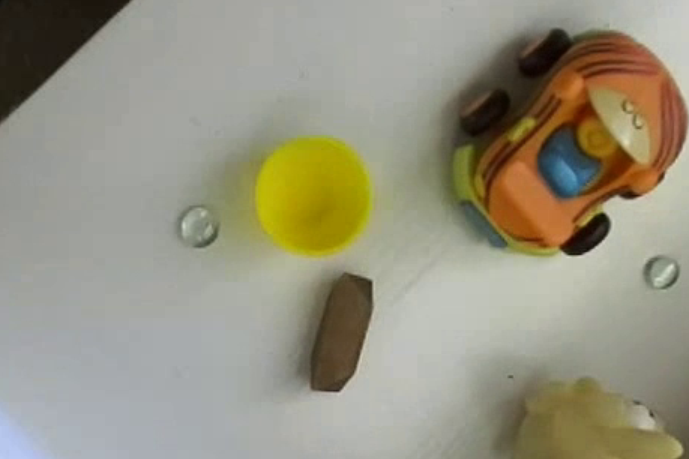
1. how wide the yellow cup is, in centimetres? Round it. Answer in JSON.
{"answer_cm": 6}
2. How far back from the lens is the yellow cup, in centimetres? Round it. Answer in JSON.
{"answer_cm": 59}
